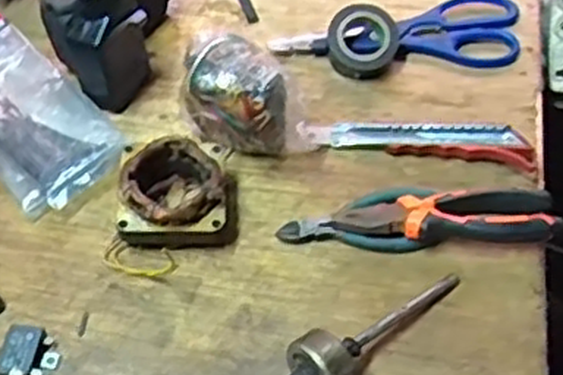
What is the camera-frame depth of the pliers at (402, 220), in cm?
58.2
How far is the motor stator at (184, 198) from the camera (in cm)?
58.4
